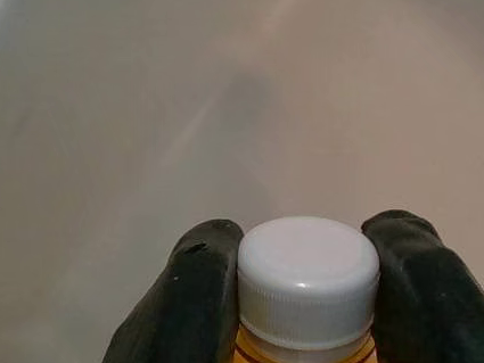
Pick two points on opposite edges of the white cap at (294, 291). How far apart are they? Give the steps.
Real span ≈ 2.3 cm
Edges: (239, 291), (375, 291)
Apparent span = 375 - 239 = 136 px
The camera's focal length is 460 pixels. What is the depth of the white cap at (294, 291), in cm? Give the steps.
Depth = focal length × real span / apparent span = 460 × 2.3 / 136 = 7.8 cm
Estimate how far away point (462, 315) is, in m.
0.062
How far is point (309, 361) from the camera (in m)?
0.079
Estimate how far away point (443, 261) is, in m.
0.071
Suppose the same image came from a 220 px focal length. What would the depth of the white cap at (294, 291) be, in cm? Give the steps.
Depth = focal length × real span / apparent span = 220 × 2.3 / 136 = 3.7 cm
